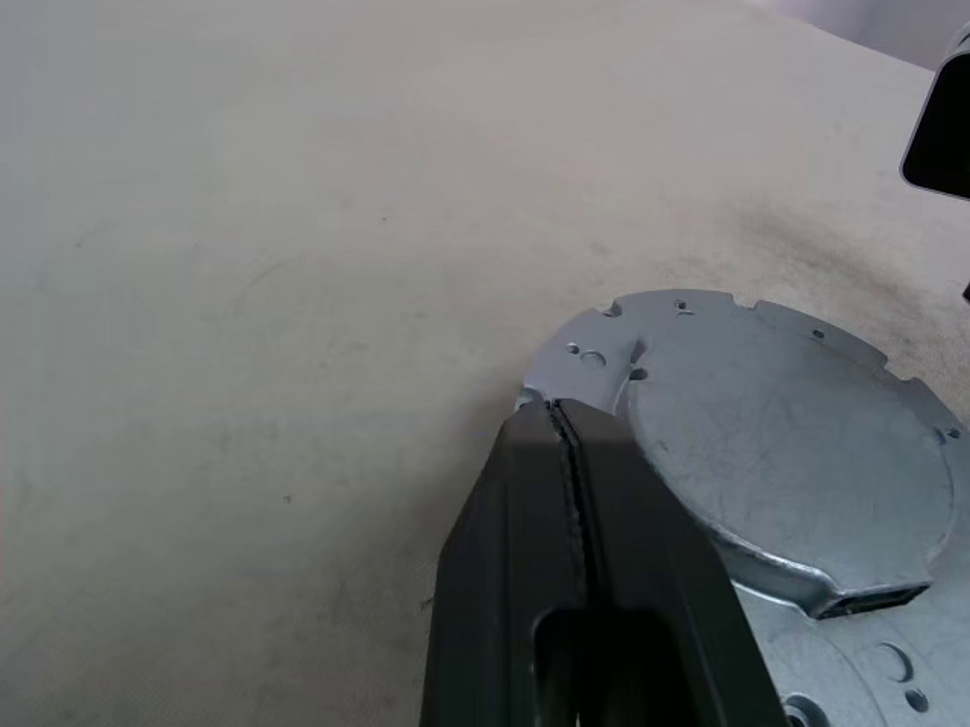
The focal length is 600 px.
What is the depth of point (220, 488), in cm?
12.4
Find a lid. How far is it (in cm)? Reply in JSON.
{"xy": [788, 441], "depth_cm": 10.0}
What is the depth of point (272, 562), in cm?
11.4
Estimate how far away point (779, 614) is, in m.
0.085
